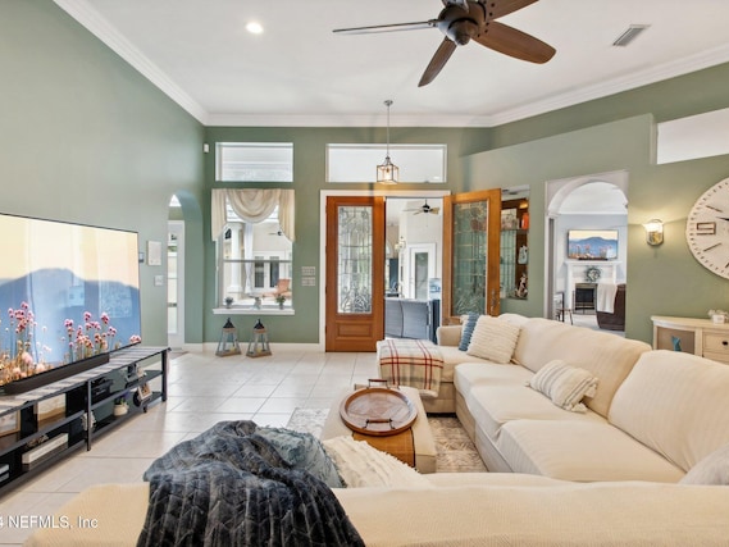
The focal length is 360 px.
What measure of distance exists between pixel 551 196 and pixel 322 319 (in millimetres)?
3693

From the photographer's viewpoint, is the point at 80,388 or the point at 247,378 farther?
the point at 247,378

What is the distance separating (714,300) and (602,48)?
2.81 metres

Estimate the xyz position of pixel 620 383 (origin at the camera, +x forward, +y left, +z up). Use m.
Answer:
(2.22, -1.60, -0.69)

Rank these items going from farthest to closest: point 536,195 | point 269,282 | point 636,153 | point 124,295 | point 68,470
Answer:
point 269,282, point 536,195, point 636,153, point 124,295, point 68,470

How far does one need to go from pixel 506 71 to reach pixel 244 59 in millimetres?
2956

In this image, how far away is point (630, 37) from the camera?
11.4ft

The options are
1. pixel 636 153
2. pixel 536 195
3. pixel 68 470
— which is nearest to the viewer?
pixel 68 470

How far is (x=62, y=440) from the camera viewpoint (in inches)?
96.6

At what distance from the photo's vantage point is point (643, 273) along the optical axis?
3995 mm

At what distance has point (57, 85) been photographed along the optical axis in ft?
9.45

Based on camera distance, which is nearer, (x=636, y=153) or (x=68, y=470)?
(x=68, y=470)

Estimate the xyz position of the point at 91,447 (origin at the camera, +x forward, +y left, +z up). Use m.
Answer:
(2.68, 2.03, -1.30)

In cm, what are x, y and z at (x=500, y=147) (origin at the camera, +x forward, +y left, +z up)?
(527, -201, 186)

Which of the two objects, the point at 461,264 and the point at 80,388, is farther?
the point at 461,264

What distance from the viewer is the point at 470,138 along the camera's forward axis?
5.47 metres

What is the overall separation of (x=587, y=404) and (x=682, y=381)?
2.07ft

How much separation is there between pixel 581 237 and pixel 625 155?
6252 mm

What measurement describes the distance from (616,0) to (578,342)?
9.37ft

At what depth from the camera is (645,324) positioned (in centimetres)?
399

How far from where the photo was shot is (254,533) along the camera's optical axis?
0.74 metres

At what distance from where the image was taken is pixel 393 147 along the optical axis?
5.56 m

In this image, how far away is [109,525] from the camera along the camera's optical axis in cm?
74
